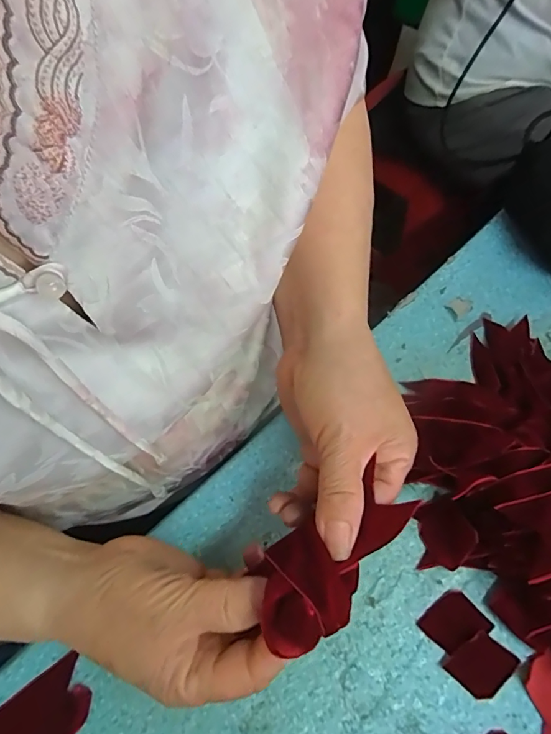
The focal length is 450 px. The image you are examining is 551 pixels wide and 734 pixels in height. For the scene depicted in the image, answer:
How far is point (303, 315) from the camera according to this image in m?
0.27

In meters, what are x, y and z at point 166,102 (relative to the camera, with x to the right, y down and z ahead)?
(-0.038, -0.093, 0.159)

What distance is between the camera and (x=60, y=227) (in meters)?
0.16

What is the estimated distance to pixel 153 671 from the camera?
0.706 feet

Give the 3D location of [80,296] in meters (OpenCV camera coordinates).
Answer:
(-0.077, -0.028, 0.179)

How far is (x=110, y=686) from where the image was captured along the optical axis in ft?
0.88

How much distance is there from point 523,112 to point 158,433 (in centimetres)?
69.0

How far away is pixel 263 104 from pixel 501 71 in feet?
1.97

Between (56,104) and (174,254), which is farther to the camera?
(174,254)

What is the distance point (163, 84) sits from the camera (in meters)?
0.15

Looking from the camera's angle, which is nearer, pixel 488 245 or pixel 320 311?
pixel 320 311

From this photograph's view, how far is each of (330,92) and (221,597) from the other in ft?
0.76

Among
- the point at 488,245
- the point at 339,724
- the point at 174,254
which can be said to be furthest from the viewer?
the point at 488,245

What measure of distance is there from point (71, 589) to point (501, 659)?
25.6cm

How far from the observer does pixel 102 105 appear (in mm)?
144

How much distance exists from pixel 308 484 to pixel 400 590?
9.7 centimetres

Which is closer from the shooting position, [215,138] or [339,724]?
[215,138]

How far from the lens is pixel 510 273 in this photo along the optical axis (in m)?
0.40

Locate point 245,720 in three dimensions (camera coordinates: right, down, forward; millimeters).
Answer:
(-18, 206, 263)

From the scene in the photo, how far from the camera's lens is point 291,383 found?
0.26m

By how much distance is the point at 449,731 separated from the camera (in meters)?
0.26

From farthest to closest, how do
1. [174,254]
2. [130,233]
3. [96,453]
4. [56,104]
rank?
[96,453]
[174,254]
[130,233]
[56,104]

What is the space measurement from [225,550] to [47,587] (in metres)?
0.11
